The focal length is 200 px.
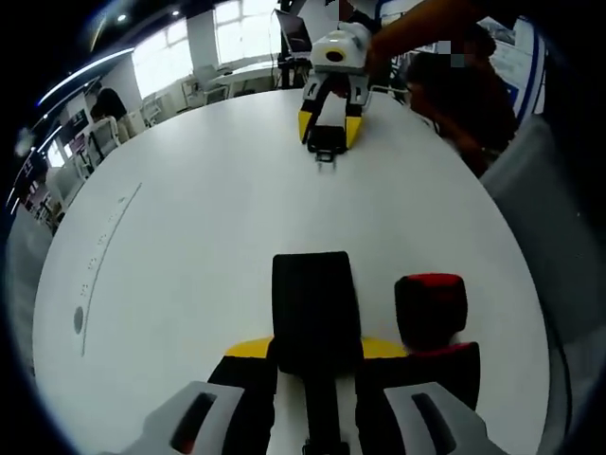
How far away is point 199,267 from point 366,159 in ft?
0.75

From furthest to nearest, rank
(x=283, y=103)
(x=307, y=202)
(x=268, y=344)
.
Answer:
(x=283, y=103), (x=307, y=202), (x=268, y=344)

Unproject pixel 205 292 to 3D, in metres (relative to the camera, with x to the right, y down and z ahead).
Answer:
(-0.087, 0.041, 0.144)

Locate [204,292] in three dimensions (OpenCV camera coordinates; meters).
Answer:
(-0.089, 0.042, 0.144)

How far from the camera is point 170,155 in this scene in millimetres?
286

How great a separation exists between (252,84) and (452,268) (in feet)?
8.08

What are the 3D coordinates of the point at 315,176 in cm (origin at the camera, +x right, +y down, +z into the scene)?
(0.4, -7.3, 21.8)

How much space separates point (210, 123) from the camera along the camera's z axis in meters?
0.36

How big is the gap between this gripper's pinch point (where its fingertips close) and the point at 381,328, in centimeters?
4.7

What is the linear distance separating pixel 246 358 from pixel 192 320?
0.09 meters

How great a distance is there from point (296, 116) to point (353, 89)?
0.14 m

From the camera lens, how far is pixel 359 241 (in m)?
0.17

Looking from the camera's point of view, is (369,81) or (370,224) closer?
(370,224)

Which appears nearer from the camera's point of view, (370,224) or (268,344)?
(268,344)

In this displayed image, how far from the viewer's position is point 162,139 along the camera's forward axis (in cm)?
35.6

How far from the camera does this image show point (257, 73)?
122.0 cm

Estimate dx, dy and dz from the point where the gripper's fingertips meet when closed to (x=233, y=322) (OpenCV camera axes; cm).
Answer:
(-6.2, 0.1, 1.6)

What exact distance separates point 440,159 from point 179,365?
0.41 metres

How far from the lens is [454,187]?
0.21 meters

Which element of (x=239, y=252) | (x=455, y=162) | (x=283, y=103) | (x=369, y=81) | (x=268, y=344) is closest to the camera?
(x=268, y=344)

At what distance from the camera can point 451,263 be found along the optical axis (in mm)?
152

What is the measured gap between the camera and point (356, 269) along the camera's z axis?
15.4 centimetres

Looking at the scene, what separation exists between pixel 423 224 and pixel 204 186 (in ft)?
0.83

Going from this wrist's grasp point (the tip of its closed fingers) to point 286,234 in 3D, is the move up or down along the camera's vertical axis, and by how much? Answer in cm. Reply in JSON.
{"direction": "up", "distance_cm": 6.5}

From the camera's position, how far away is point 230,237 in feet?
0.57

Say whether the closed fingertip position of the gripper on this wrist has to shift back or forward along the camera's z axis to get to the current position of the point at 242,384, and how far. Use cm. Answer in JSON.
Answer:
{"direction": "back", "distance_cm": 5.8}

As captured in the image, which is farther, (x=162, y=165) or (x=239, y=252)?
(x=162, y=165)
